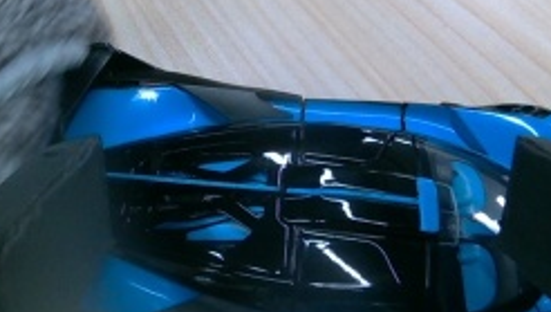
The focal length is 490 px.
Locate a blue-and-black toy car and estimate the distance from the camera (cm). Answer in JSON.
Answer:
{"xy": [314, 236], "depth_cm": 9.4}

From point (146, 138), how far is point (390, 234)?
0.056 metres

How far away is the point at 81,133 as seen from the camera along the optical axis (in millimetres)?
109

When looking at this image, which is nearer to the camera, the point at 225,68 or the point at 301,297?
the point at 301,297

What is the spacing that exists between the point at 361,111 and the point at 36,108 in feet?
0.242

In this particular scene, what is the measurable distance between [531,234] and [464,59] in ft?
0.300

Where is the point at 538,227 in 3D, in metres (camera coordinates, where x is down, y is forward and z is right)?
(0.012, 0.082, 0.044)

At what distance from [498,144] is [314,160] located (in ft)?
0.156

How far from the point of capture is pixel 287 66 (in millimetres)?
156

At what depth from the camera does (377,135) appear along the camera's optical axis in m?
0.108

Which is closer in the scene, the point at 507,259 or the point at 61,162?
the point at 61,162

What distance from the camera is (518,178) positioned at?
0.085 metres

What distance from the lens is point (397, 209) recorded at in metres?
0.095

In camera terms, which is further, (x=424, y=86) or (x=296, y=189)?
(x=424, y=86)

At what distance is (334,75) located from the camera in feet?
0.510

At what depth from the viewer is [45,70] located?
10.3 centimetres

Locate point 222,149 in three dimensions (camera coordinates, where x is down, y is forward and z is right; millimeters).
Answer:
(-2, 105, -11)

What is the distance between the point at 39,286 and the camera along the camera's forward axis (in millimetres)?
64
